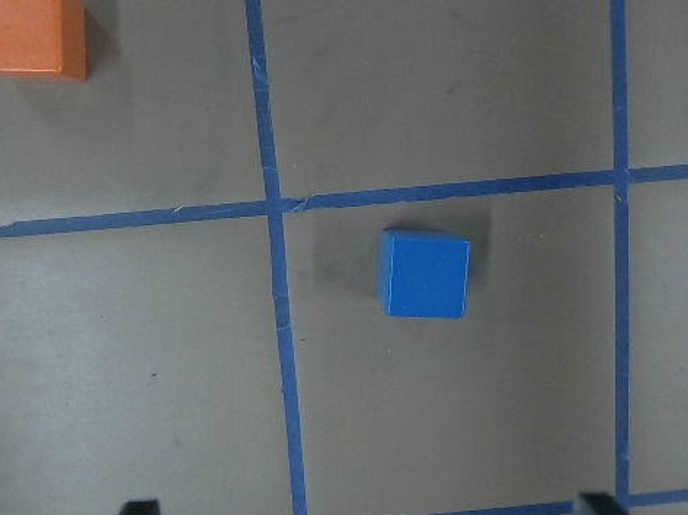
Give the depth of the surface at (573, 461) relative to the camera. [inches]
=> 19.7
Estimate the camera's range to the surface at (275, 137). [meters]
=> 0.450
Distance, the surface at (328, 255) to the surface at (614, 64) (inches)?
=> 9.0
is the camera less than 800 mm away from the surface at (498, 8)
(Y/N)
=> Y.
